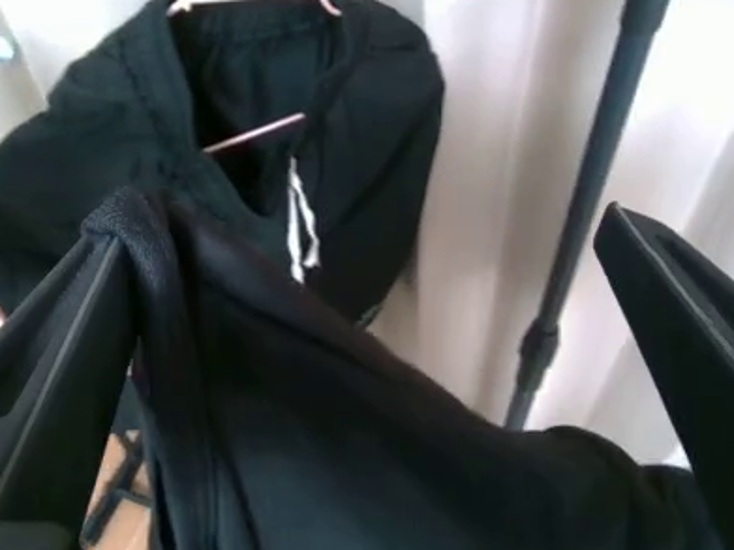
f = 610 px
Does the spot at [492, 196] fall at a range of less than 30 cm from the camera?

no

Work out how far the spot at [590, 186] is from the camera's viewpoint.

The estimated depth of the spot at [590, 186] from the camera is 48.0 cm.

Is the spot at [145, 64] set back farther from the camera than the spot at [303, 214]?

no

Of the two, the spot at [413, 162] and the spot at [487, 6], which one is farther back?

In terms of distance to the camera, between the spot at [413, 162] and the spot at [487, 6] the larger belongs to the spot at [413, 162].

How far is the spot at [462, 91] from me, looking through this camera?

The camera sees the spot at [462, 91] at a depth of 65.0 cm.

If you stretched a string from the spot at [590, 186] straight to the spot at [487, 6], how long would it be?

The spot at [590, 186] and the spot at [487, 6] sit about 22.1 cm from each other.

